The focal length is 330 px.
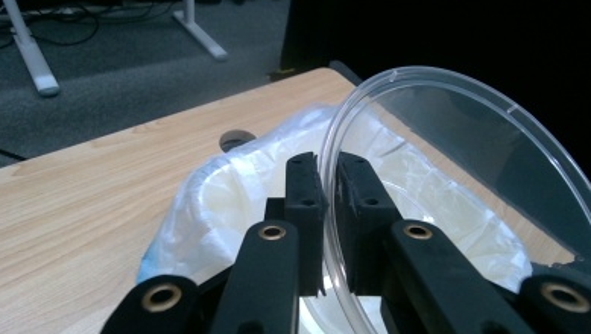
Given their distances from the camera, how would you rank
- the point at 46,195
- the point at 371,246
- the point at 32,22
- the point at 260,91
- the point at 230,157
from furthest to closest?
the point at 32,22, the point at 260,91, the point at 46,195, the point at 230,157, the point at 371,246

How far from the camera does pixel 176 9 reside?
1.885 metres

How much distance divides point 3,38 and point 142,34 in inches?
22.00

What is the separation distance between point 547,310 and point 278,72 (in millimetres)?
1683

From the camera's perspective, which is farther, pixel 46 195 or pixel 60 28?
pixel 60 28

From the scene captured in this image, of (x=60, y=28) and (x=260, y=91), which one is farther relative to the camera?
(x=60, y=28)

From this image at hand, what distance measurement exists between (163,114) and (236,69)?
479 millimetres

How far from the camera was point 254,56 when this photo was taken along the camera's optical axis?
1.728 metres

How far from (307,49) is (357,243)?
57.27 inches

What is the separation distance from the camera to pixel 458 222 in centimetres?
22.1

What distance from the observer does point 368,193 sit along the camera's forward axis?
3.36 inches

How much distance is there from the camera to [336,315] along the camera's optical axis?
0.143m

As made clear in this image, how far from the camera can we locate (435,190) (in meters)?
0.231

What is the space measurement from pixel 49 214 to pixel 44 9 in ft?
5.965

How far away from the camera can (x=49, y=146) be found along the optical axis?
1.106 metres

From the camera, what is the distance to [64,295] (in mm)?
264

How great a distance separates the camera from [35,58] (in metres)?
1.299

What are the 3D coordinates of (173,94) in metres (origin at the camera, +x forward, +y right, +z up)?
(1.399, -0.520, 0.309)

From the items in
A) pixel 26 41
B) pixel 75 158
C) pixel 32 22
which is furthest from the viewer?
pixel 32 22

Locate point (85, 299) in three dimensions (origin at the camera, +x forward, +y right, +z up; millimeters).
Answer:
(266, -171, -108)

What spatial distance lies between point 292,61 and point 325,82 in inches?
41.43

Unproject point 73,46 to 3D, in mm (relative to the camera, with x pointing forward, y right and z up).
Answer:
(1469, -1009, 550)

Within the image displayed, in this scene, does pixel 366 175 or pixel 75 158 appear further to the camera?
pixel 75 158
